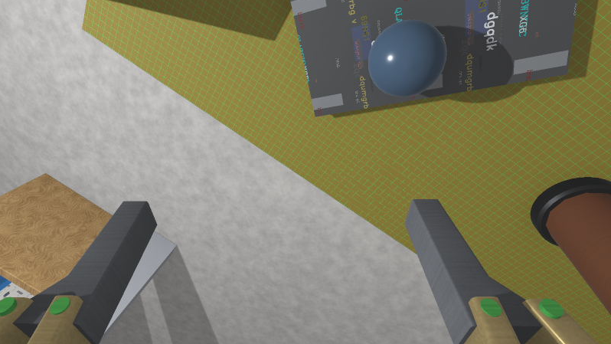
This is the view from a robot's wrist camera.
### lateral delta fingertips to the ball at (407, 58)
101 mm to the right

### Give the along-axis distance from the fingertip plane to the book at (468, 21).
approximately 227 mm

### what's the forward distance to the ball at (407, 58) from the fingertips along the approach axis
approximately 171 mm

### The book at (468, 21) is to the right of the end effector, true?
yes

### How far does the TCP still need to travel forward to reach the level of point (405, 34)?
approximately 184 mm

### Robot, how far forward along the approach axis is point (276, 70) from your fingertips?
approximately 280 mm

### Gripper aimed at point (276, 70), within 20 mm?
no

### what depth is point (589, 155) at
approximately 323 mm

